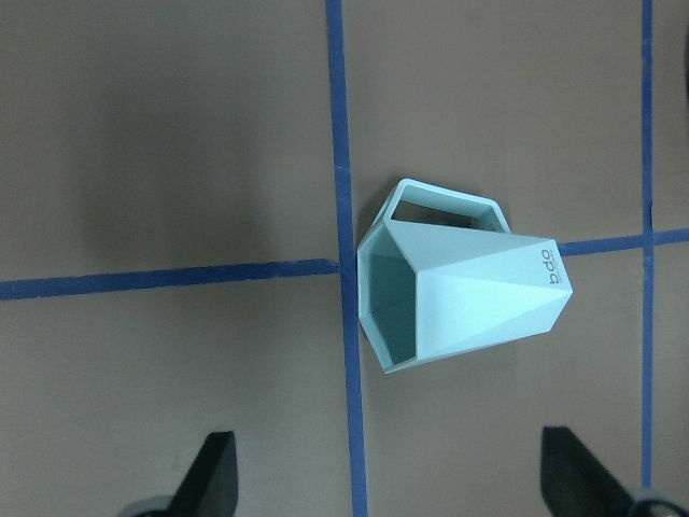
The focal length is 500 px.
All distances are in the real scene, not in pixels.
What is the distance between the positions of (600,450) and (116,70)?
1.384 feet

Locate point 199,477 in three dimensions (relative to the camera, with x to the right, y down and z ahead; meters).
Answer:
(-0.035, 0.052, 0.119)

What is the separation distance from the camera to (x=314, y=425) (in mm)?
314

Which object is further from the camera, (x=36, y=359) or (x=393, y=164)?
(x=393, y=164)

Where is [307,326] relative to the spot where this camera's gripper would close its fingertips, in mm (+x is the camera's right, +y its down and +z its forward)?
(-37, -17, 147)

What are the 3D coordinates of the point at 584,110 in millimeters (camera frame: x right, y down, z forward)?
(169, -107, 356)

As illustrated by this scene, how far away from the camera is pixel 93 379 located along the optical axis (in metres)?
0.273

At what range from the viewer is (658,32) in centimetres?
37.0

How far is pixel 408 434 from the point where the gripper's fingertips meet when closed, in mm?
186

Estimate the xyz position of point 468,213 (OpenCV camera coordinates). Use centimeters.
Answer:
(7.9, -3.0, 32.6)

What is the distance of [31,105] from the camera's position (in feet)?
0.835

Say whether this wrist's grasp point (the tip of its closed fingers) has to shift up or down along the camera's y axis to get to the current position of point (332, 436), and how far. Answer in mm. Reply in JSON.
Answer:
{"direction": "down", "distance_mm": 55}

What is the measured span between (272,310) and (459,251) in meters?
0.115

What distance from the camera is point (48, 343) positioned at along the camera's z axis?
26.5 centimetres

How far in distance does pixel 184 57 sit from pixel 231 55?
26 millimetres

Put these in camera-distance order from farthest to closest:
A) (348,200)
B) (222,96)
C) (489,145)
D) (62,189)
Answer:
(489,145), (348,200), (222,96), (62,189)

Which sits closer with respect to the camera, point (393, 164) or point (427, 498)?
point (393, 164)

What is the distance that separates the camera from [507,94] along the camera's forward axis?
336 mm

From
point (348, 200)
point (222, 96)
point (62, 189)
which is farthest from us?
point (348, 200)

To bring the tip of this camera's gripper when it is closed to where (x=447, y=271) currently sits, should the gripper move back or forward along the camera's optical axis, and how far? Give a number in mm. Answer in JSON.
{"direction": "forward", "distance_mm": 88}

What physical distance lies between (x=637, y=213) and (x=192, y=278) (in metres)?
0.326

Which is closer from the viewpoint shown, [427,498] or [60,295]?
[60,295]

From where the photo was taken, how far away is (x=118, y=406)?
0.278 m

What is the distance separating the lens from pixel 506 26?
332 mm

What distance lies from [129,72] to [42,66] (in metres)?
0.042

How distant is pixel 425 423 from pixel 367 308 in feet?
0.304

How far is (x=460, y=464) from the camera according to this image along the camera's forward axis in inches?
13.73
